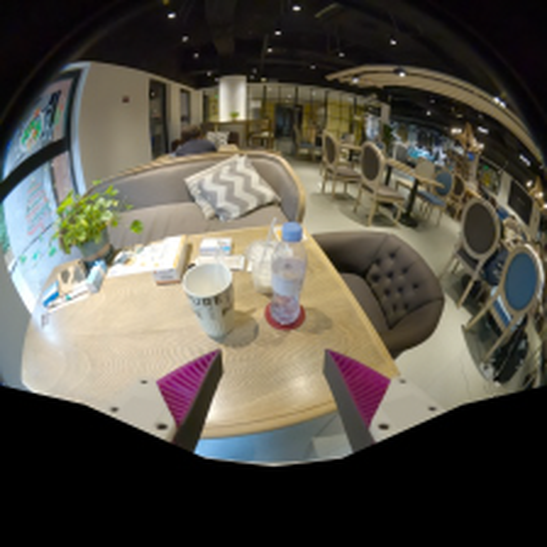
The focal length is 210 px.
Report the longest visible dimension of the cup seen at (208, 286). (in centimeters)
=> 13.3 centimeters
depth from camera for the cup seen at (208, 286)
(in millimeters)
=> 405 millimeters
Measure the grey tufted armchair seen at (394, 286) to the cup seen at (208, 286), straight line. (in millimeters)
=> 744 millimeters
